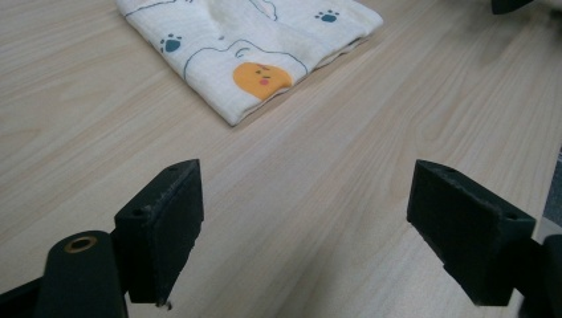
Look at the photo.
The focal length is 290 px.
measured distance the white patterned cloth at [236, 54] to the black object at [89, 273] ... 16 centimetres.
